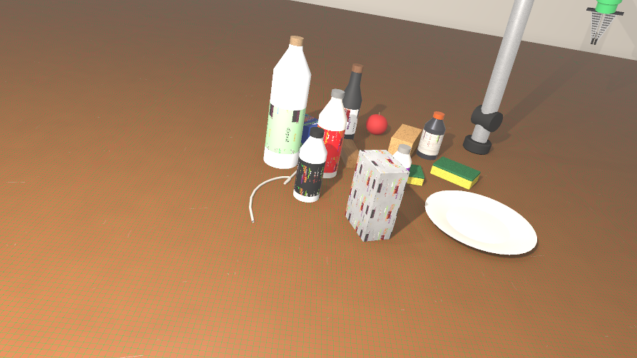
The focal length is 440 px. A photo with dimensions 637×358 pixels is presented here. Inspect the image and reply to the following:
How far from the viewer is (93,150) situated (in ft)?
3.351

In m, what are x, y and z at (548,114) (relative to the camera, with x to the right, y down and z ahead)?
(1.011, -0.283, 1.926)

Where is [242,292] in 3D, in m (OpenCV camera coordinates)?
(-0.123, 0.182, 0.705)

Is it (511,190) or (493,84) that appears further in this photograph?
(493,84)

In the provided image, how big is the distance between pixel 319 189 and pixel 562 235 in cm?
58.1

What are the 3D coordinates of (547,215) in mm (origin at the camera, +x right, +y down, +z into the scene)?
(574, 92, 1101)

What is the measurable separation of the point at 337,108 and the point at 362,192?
9.35 inches

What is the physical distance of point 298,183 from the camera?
3.151 feet

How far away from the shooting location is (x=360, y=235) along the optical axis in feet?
2.905

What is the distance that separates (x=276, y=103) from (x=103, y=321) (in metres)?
0.587

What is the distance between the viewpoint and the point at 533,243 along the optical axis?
0.943m

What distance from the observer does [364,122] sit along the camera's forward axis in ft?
4.823

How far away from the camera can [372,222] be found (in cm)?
85.9

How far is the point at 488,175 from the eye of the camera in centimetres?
125.8

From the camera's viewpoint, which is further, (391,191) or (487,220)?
(487,220)

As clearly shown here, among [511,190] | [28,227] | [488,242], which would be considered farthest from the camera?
[511,190]

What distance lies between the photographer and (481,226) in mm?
995

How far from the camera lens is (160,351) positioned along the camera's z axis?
586mm

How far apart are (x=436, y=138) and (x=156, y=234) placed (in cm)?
80.7

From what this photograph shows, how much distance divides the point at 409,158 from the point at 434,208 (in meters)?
0.133

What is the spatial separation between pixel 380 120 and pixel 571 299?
721 millimetres

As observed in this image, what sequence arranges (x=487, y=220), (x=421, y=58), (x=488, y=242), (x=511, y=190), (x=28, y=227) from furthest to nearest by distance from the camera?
1. (x=421, y=58)
2. (x=511, y=190)
3. (x=487, y=220)
4. (x=488, y=242)
5. (x=28, y=227)
